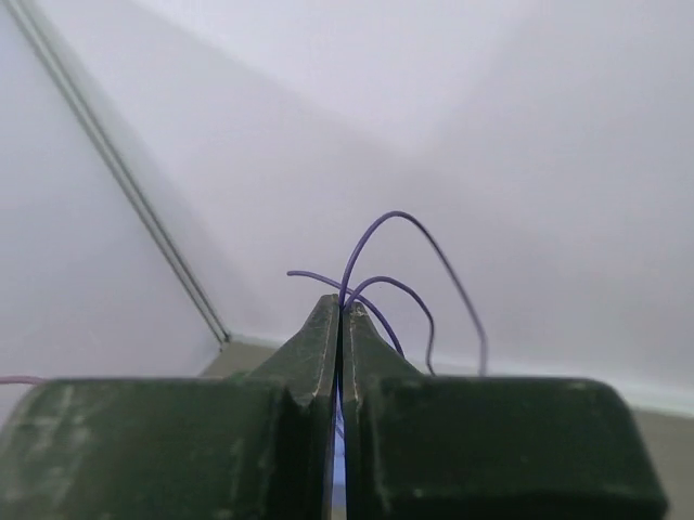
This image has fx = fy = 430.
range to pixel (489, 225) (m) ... 0.575
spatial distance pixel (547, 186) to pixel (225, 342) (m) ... 0.873
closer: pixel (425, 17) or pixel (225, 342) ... pixel (425, 17)
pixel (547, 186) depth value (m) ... 0.507
